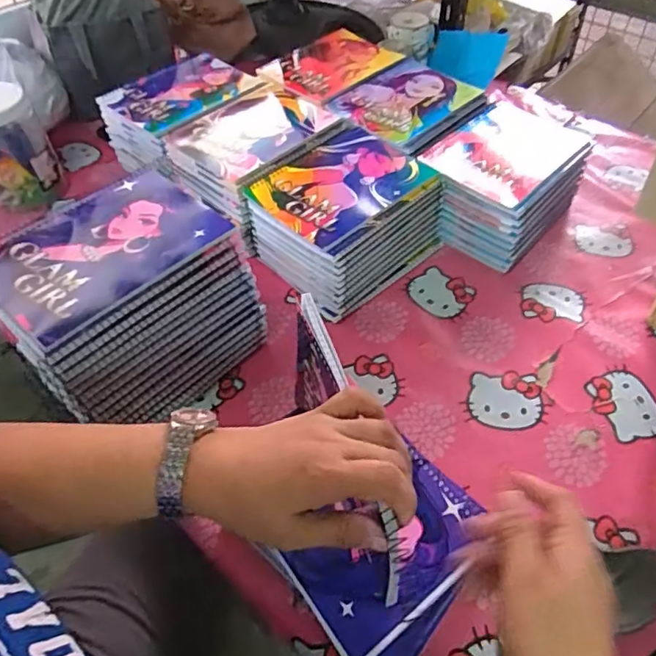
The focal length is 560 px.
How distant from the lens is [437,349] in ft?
2.177

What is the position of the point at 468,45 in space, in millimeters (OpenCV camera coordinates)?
(278, -560, 1049)

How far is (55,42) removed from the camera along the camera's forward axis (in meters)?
0.886

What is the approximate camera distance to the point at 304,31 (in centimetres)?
109.7

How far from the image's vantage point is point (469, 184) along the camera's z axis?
68.9cm

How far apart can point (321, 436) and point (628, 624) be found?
31.8 cm

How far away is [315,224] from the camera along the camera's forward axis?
2.096 feet

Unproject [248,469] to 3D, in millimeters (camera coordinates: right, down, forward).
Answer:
(-44, 81, 342)

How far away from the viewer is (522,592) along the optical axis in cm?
30.1

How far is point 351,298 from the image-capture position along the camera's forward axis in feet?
2.246

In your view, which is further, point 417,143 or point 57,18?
point 57,18

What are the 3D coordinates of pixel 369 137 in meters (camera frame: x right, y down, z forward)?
(0.057, -0.260, 0.741)

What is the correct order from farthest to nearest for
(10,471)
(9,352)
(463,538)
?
(9,352) > (463,538) > (10,471)

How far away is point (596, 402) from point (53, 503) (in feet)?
1.686

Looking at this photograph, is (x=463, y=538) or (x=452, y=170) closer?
(x=463, y=538)

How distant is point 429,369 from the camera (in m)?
0.646

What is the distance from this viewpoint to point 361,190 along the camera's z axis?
66.4 cm

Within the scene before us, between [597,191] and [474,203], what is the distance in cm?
27.7

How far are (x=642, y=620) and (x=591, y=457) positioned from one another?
152 millimetres

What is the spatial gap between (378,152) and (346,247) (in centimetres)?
17.7

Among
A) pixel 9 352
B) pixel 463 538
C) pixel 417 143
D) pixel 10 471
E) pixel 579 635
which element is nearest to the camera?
pixel 579 635

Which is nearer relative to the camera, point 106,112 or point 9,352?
point 106,112

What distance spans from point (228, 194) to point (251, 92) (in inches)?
8.42
